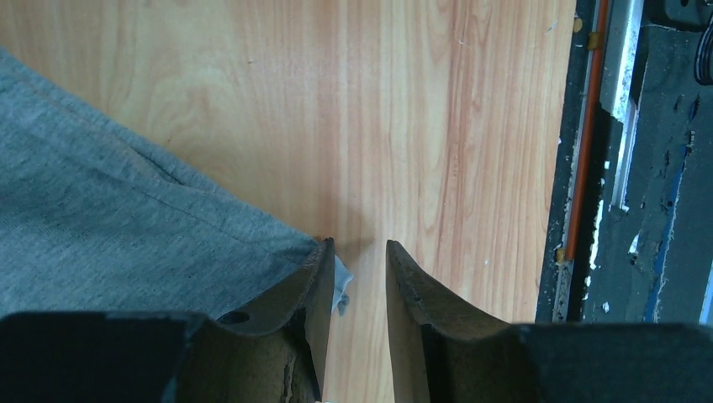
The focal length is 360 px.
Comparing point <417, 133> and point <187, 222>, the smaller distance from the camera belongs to point <187, 222>.
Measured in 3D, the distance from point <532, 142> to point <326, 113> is 10.7 centimeters.
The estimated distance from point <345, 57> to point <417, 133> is 4.4 centimeters.
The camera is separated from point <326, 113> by 14.4 centimeters.
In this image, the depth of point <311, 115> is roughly 14.2 centimeters.
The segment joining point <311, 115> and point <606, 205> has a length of 18.1 centimeters.
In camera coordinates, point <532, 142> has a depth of 18.3 centimeters.
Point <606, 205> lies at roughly 21.2 centimeters from the camera.
